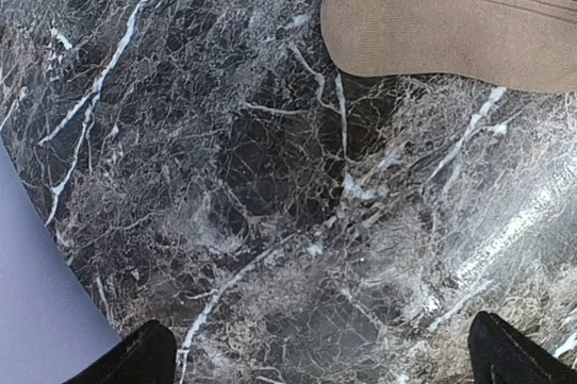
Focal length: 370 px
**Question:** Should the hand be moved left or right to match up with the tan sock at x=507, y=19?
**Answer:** right

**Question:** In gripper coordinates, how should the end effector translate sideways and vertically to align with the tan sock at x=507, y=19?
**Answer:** 9 cm to the right, 8 cm up

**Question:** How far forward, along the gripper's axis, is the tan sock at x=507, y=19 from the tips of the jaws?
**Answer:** 11 cm

